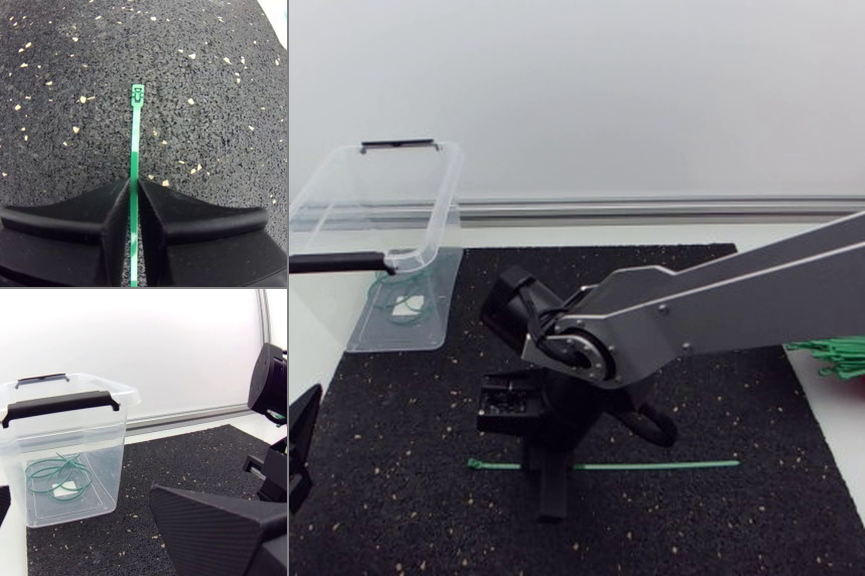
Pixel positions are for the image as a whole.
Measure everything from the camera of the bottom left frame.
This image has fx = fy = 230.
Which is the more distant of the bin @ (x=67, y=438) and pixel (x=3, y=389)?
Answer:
Farther: pixel (x=3, y=389)
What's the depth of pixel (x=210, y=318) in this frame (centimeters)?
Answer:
Depth: 72.1 cm.
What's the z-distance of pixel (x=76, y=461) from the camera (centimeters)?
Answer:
Approximately 26.1 cm.
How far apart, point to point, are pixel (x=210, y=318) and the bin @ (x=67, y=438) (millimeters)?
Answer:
The distance is about 711 mm.
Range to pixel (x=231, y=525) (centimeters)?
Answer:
Close to 4.9 cm.
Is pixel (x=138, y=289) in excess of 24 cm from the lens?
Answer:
yes
